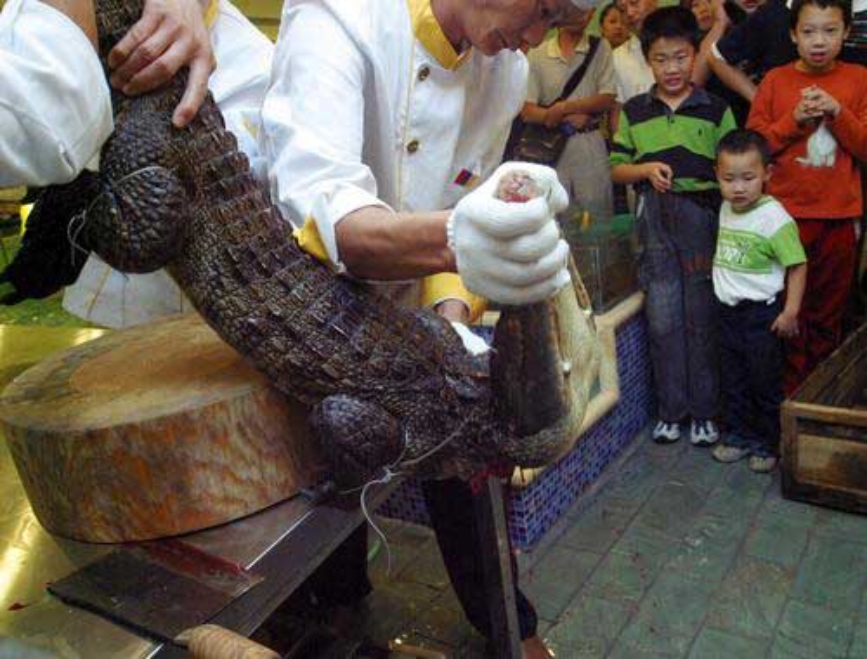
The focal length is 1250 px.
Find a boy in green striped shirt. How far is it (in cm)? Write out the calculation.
Position in the image: (755, 300)
Endpoints: (751, 130), (755, 470)
Span in the image = √((755 - 751)² + (470 - 130)²) = 340 px
True span ≈ 86.7 cm
Depth = focal length · true span / span in the image = 1250 · 86.7 / 340 = 318.8 cm
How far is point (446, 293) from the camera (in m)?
2.205
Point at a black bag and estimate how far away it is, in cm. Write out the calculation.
Position in the image: (543, 136)
Endpoints: (526, 160), (599, 39)
Span in the image = √((599 - 526)² + (160 - 39)²) = 141 px
True span ≈ 40.2 cm
Depth = focal length · true span / span in the image = 1250 · 40.2 / 141 = 356.4 cm
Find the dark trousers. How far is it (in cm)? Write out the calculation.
Position in the image: (680, 300)
Endpoints: (671, 193), (689, 415)
Span in the image = √((689 - 671)² + (415 - 193)²) = 223 px
True span ≈ 59.9 cm
Depth = focal length · true span / span in the image = 1250 · 59.9 / 223 = 335.8 cm
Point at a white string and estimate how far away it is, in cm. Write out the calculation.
Position in the image: (384, 482)
Endpoints: (385, 574), (455, 430)
Span in the image = √((455 - 385)² + (574 - 430)²) = 160 px
True span ≈ 25.7 cm
Depth = focal length · true span / span in the image = 1250 · 25.7 / 160 = 200.8 cm
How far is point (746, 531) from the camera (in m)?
2.997
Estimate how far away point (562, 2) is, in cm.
196.2
